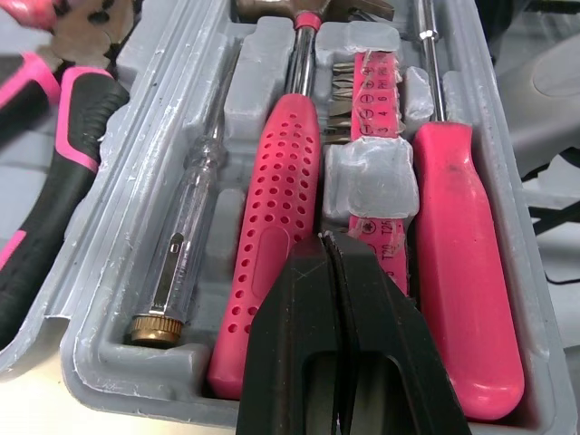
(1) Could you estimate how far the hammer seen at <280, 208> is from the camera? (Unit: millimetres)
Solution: 104 mm
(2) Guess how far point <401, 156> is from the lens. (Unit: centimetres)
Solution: 11.3 cm
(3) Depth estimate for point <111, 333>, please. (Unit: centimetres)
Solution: 8.9 cm
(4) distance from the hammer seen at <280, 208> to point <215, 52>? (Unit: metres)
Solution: 0.079 m
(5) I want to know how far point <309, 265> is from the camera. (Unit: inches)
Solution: 3.0 in
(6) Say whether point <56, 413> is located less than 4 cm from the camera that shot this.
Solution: no
